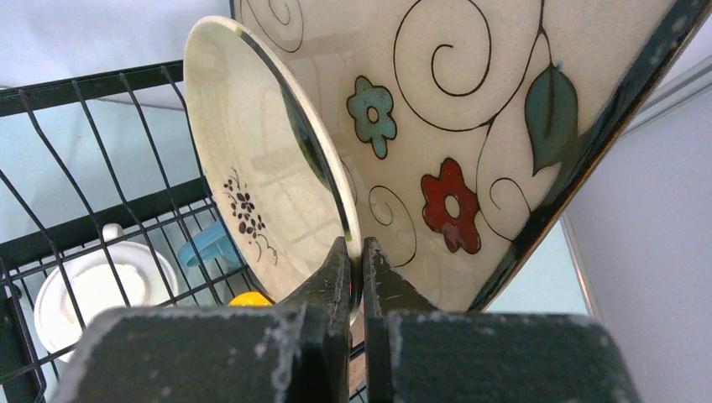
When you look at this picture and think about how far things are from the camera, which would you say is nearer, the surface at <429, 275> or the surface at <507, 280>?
the surface at <507, 280>

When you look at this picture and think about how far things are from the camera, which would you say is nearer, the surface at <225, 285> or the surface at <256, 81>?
the surface at <256, 81>

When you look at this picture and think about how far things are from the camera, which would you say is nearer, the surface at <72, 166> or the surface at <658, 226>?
the surface at <72, 166>

